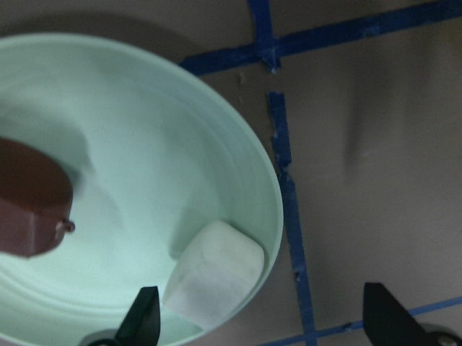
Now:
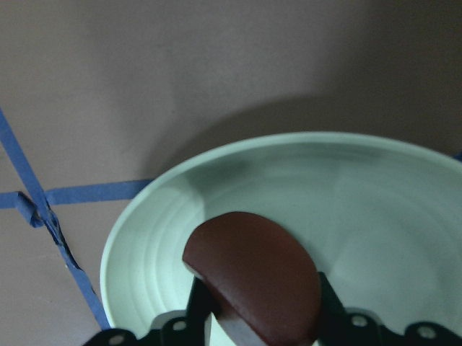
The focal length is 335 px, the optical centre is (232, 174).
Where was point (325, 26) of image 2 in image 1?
out of view
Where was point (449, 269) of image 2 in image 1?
[206, 161]
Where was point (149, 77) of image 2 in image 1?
out of view
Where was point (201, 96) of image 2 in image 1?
out of view
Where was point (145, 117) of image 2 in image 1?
out of view
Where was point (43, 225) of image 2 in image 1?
out of view
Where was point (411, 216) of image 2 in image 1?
[160, 120]
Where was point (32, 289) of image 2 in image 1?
out of view
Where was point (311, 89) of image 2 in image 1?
[44, 16]
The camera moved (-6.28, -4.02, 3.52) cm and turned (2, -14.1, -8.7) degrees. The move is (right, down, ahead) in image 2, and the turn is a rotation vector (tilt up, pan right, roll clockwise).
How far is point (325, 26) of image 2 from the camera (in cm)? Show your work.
Match in image 1: out of view, so can't triangulate
Estimated depth ≈ 11.6 cm
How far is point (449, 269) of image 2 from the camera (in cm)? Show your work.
Match in image 1: (206, 161)
Lens distortion: small
Without the rotation = (206, 161) rotated by (-2, 14.1, 8.7) degrees = (290, 175)
Parallax in x = 290 - 449 = -159 px
Pixels from centre = 290 - 232 = 58 px
Depth = (focal length · move right - pixels from centre · move ahead) / parallax = (335 · (-6.28) - 58 · 3.52) / (-159) = (-2103.8 - 204.16) / (-159) = -2307.96 / (-159) = 14.5 cm
